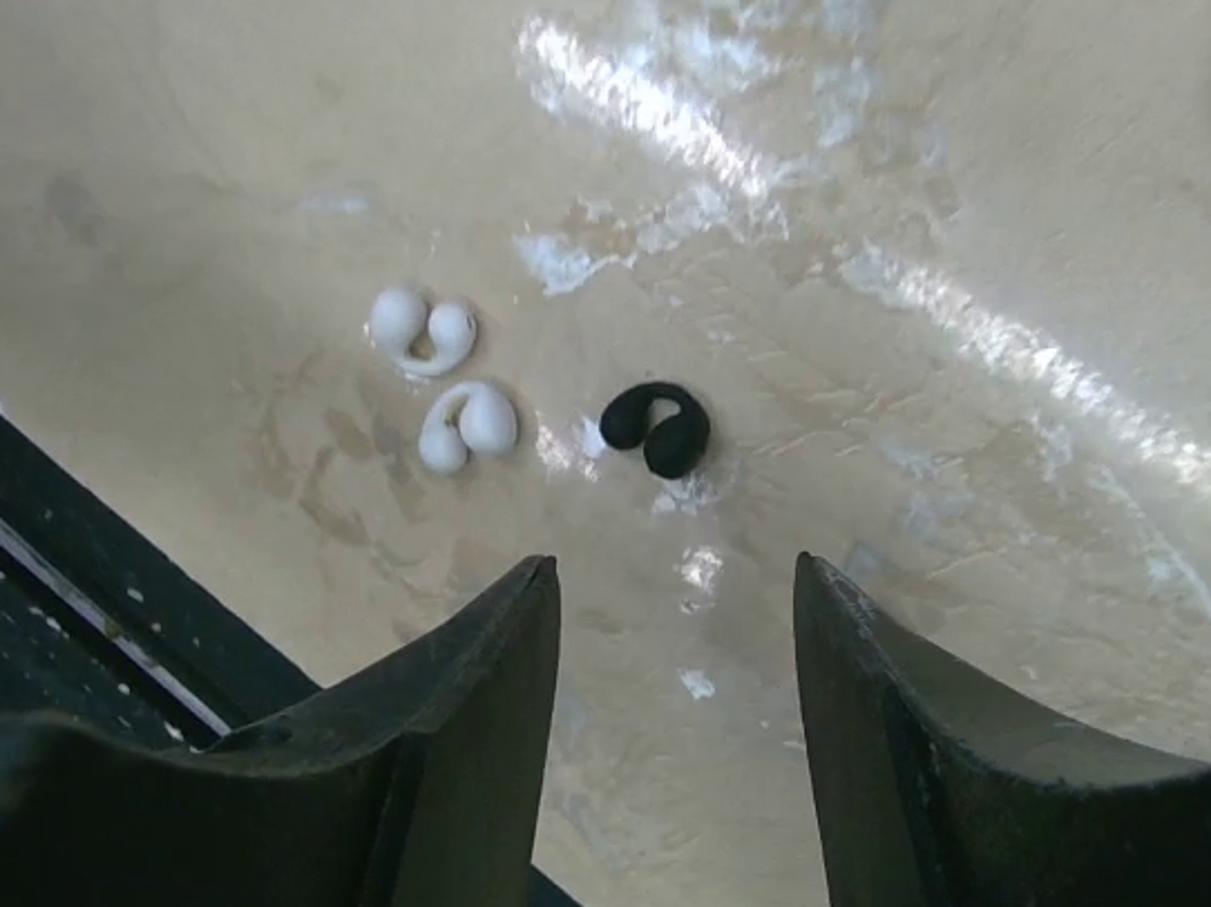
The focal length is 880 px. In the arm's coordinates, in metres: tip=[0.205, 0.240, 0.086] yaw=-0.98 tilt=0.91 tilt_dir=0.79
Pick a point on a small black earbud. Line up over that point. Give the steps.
Small black earbud: pixel (675, 443)
Spot straight below the gripper: (749, 541)
Gap right in the image ≈ -0.016 m
Gap up in the image ≈ 0.024 m
Image right, in the arm's axes = (cos(yaw), sin(yaw)) = (cos(-0.98), sin(-0.98)) = (0.557, -0.830)
Image up, in the arm's axes = (-sin(yaw), cos(yaw)) = (0.830, 0.557)
Move = gap right × image right + gap up × image up = -0.016 × (0.557, -0.830) + 0.024 × (0.830, 0.557) = (0.011, 0.027) m
New position = tip + move = (0.205, 0.240) + (0.011, 0.027) = (0.216, 0.267) m
Distance to move = √(0.011² + 0.027²) = 0.029 m
Already lined up (within 0.02 m)? 0.029 ≥ 0.02, so no
